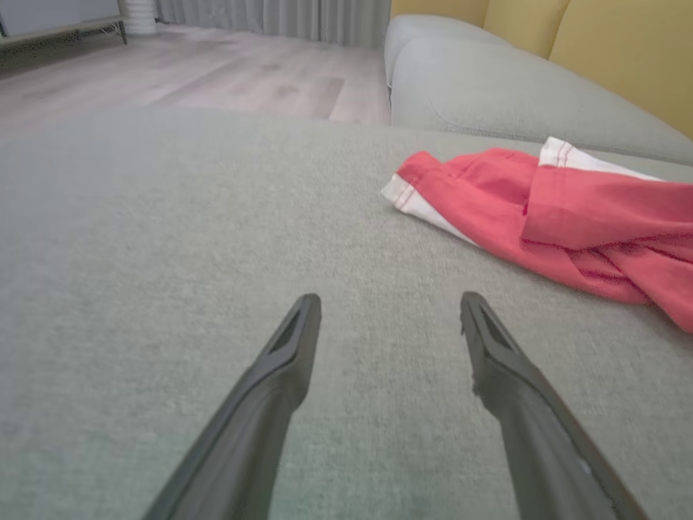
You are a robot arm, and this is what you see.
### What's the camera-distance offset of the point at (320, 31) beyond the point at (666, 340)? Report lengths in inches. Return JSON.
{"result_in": 120.6}

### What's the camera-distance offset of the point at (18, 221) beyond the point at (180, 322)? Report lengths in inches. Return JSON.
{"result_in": 2.2}

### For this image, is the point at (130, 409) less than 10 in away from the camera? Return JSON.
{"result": true}

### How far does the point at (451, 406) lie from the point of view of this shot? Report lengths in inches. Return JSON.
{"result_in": 5.2}

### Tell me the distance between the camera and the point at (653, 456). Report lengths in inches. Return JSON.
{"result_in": 4.6}

